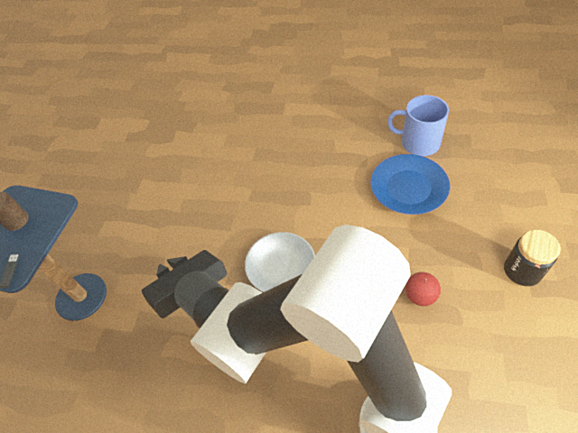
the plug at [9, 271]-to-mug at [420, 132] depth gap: 30 cm
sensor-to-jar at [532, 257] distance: 75 cm
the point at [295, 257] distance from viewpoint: 90 cm
